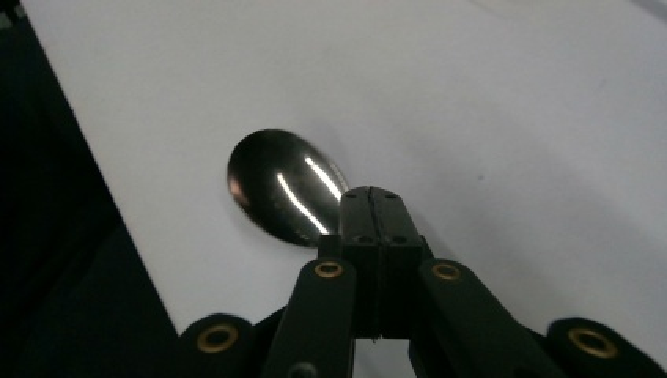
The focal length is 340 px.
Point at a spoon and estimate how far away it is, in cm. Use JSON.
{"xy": [285, 183], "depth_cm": 11.2}
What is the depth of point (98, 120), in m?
0.16
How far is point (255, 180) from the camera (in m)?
0.12
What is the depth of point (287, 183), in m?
0.11
